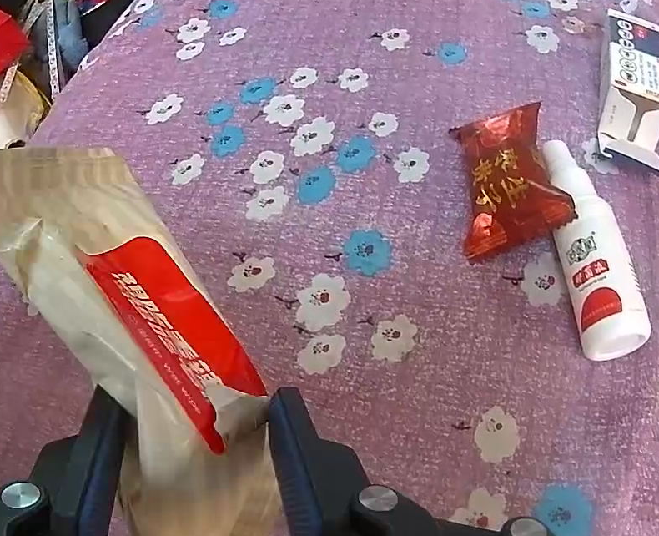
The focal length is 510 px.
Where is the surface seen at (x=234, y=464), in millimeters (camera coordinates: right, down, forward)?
(-19, 42, 103)

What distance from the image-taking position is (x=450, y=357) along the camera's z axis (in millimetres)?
199

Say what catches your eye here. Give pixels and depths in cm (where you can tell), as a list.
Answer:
- red label (136, 307): 9.8 cm
- red candy wrapper (507, 182): 19.9 cm
- white spray bottle (595, 265): 17.9 cm
- small white carton (636, 82)

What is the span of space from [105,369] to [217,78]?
0.26m

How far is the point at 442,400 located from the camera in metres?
0.19

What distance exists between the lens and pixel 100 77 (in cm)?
31.9

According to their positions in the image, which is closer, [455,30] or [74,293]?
[74,293]

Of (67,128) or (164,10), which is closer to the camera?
(67,128)

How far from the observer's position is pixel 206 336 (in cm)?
10.5

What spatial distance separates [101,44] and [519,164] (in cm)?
31.9

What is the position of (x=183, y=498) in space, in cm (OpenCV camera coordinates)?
(-2.8, 4.7, 9.4)

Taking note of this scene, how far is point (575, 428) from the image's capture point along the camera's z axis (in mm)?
176

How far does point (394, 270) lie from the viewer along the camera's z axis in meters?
0.22

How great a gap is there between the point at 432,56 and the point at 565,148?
0.355 feet

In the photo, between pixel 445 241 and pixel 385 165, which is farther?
pixel 385 165

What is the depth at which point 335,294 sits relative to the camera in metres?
0.22

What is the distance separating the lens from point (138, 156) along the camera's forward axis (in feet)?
0.92

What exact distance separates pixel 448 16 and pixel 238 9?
6.06 inches
